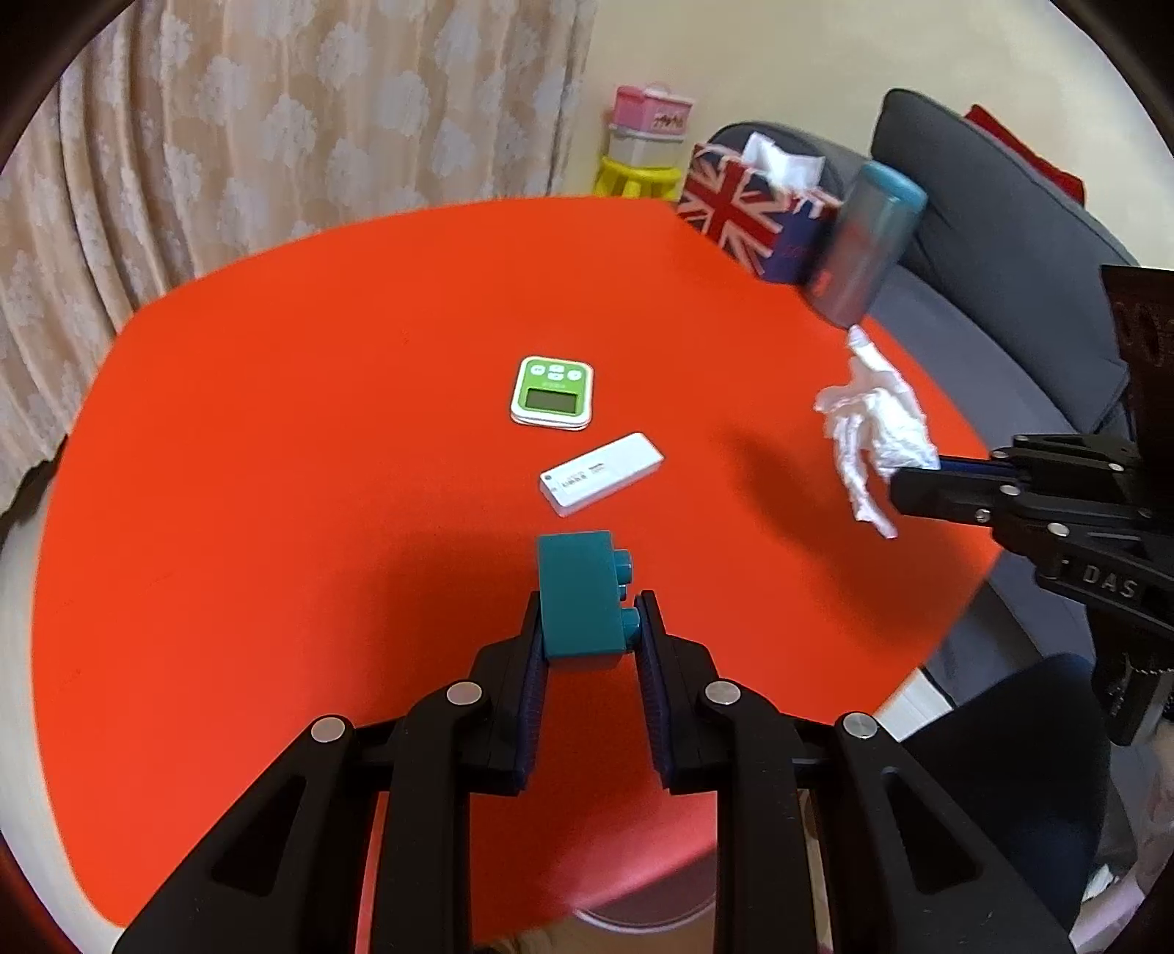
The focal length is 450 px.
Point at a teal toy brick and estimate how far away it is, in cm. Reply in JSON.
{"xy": [583, 590], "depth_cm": 10.6}
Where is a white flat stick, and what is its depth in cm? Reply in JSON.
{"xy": [600, 472], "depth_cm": 20.3}
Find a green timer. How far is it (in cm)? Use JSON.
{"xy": [552, 392], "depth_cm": 23.0}
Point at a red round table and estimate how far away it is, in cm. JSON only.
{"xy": [294, 440], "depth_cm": 19.7}
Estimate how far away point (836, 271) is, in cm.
32.1
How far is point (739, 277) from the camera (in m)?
0.370
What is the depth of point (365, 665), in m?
0.147
